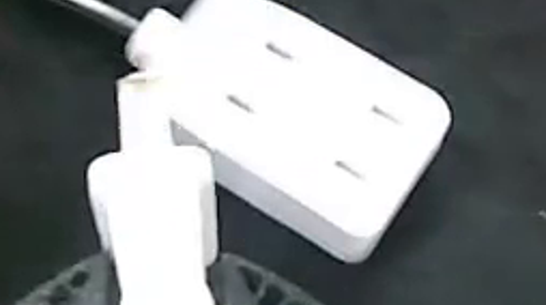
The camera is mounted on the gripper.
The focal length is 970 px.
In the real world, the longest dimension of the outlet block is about six centimetres.
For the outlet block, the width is three centimetres.
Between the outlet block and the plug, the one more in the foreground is the plug.
